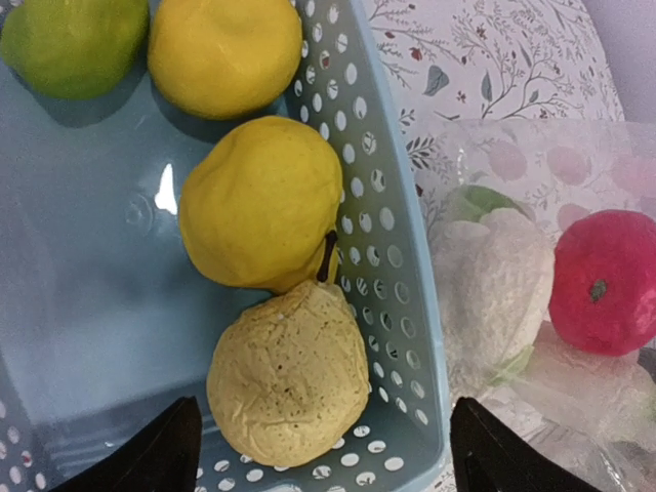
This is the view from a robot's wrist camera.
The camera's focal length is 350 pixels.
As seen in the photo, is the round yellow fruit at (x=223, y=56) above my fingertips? Yep
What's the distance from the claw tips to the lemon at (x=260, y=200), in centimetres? Approx. 7.5 centimetres
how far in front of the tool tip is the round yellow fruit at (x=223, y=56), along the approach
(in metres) Approx. 0.080 metres
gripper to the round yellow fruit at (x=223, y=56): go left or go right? Left
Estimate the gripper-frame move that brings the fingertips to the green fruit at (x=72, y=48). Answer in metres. Left: 0.100 metres, up: 0.113 metres, forward: 0.059 metres
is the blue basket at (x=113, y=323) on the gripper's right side Nope
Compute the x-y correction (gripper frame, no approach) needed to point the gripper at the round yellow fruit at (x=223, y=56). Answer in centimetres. Left: 4.1 centimetres, up: 10.1 centimetres
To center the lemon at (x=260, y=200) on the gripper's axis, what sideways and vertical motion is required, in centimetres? Left: 2.3 centimetres, up: 4.8 centimetres
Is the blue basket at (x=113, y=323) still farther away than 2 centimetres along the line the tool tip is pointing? Yep
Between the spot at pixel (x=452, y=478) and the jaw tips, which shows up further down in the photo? The spot at pixel (x=452, y=478)
